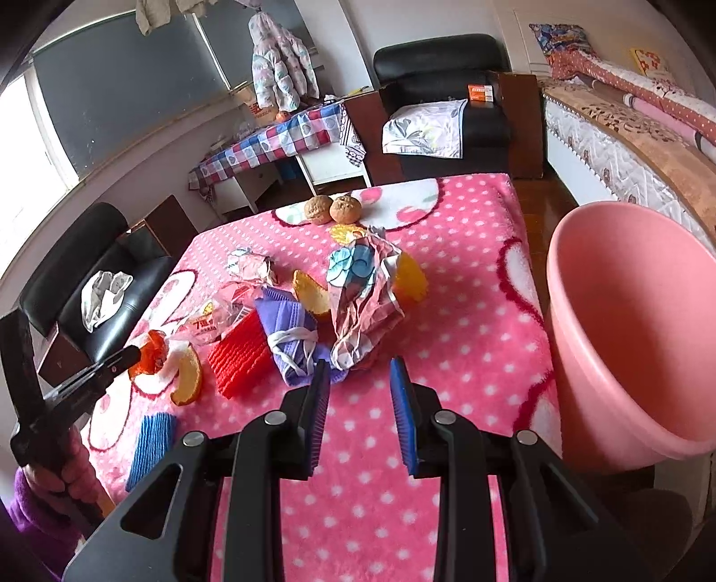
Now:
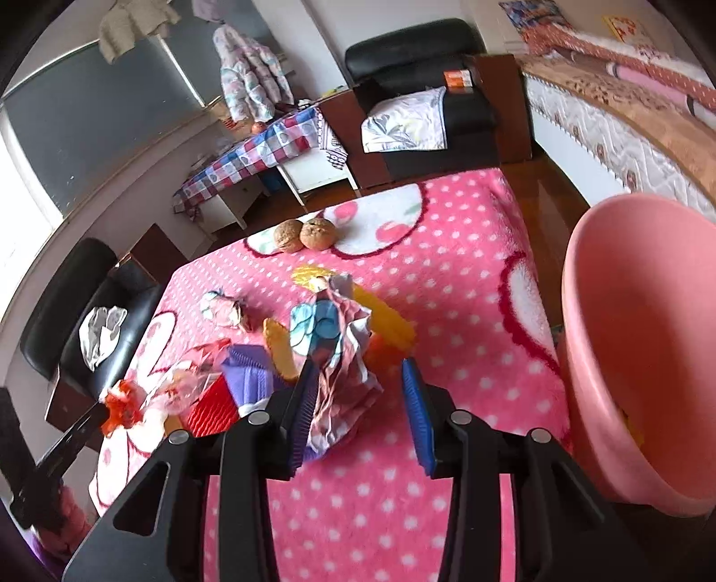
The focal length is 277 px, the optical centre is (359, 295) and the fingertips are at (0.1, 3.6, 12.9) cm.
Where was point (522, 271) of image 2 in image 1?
[517, 251]
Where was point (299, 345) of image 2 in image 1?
[336, 279]
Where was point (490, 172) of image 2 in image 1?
[499, 176]
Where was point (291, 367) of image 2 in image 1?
[321, 306]
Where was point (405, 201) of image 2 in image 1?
[424, 191]
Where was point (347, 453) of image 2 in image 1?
[364, 381]
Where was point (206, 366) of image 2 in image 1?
[237, 305]
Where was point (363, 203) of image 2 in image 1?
[387, 190]
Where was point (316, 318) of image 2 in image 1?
[354, 258]
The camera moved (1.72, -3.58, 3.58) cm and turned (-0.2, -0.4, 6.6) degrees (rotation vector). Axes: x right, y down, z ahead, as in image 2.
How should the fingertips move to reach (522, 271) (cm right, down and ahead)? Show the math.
Match in image 1: (517, 251)
Lens distortion: too large to triangulate
Depth: about 15.8 cm
Right of the camera: about 10.7 cm
Down from the camera: about -1.5 cm
From the fingertips = (right, down, depth) - fingertips = (10.7, -1.5, 15.8) - (0.1, 3.6, 12.9) = (10.6, -5.1, 2.9) cm
Would the fingertips close on that exact spot? no
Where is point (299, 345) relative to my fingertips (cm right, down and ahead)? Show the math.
Match in image 1: (336, 279)
Lens distortion: small
Corrected for the turn = (336, 279) rotated by (0.2, 0.4, -6.6) degrees = (336, 281)
Shift in y = 281 - 345 = -64 px
Pixels from centre = 281 - 295 = -14 px
Depth = (focal length * move down - pixels from centre * move ahead) / shift = (277 * (-3.58) - (-14) * 3.58) / (-64) = (-991.66 - (-50.12)) / (-64) = -941.54 / (-64) = 14.7 cm
Right of the camera: about -3.3 cm
Down from the camera: about 2.8 cm
From the fingertips = (right, down, depth) - fingertips = (-3.3, 2.8, 14.7) - (0.1, 3.6, 12.9) = (-3.4, -0.8, 1.8) cm
Would the fingertips close on that exact spot? no
